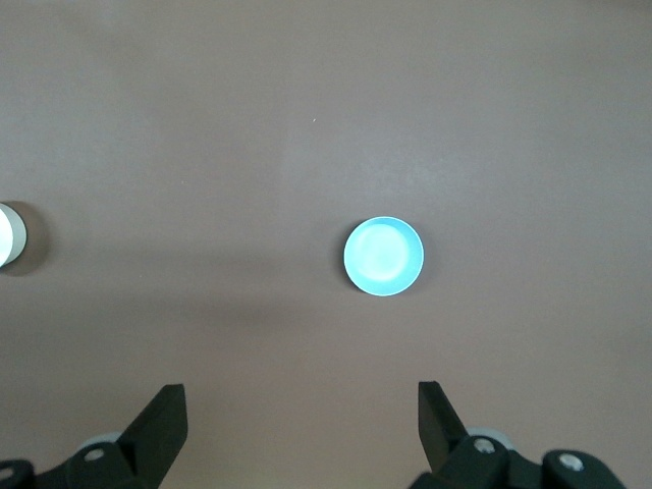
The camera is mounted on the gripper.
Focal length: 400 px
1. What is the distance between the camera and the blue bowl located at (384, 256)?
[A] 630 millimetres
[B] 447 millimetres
A
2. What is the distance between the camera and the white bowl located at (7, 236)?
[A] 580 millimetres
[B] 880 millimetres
A
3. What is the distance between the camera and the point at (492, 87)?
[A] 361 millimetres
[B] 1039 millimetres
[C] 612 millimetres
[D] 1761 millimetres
C
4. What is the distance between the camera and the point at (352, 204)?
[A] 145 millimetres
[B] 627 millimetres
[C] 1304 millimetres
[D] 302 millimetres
B
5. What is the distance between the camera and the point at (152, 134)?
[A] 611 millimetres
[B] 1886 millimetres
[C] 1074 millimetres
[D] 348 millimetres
A
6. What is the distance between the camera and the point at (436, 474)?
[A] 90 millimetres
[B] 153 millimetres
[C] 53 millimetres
A
